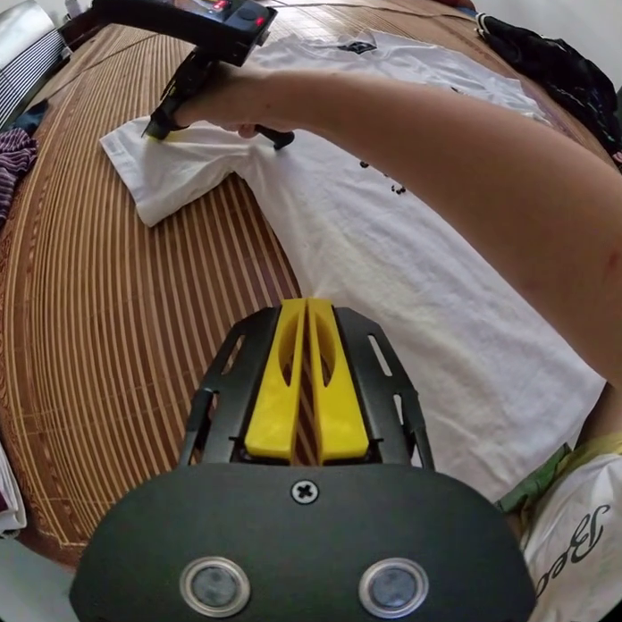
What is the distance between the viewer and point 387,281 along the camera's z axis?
0.898 feet

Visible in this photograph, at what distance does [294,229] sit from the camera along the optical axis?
282 mm

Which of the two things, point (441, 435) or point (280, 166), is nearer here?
point (441, 435)

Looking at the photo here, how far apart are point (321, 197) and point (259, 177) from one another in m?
0.09

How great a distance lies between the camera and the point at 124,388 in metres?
0.24

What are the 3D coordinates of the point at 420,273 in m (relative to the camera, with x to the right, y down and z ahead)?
(0.128, -0.044, 0.280)

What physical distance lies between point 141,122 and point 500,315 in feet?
2.18

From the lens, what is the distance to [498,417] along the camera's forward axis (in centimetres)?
24.1

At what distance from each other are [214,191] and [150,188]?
0.327 feet

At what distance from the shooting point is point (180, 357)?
250 millimetres

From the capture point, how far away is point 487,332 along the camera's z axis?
0.27 metres

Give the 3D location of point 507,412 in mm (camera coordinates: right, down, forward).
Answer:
(241, 126, 243)

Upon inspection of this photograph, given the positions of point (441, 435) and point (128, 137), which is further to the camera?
point (128, 137)

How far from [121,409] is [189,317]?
5.45 inches

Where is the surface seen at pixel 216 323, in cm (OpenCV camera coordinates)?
(-10.1, 1.4, 26.1)

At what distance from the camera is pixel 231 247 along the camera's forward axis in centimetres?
28.3

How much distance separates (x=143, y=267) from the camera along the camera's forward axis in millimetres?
272

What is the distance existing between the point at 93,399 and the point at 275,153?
1.312 ft

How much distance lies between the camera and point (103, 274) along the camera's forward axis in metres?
0.27

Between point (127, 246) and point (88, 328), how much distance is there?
0.12 metres
